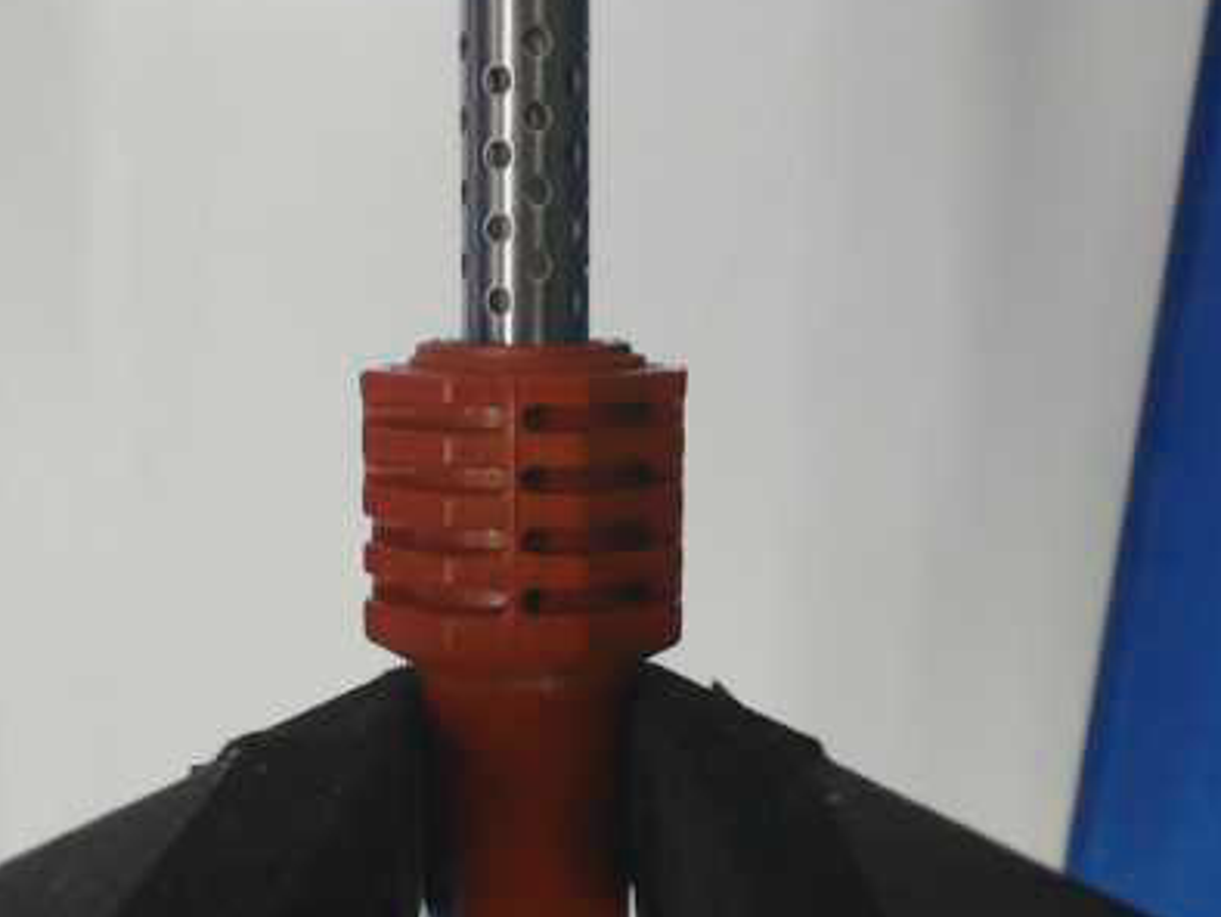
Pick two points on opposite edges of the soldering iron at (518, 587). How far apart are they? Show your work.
Physical span ≈ 2.4 cm
Edges: (370, 587), (680, 587)
Span in the image = 680 - 370 = 310 px
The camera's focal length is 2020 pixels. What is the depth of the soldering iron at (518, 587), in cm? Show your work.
Depth = focal length × physical span / span in the image = 2020 × 2.4 / 310 = 15.6 cm
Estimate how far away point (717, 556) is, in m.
0.294
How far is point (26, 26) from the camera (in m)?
0.250
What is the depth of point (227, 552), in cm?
28.2
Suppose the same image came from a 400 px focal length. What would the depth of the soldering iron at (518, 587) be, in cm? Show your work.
Depth = focal length × physical span / span in the image = 400 × 2.4 / 310 = 3.1 cm
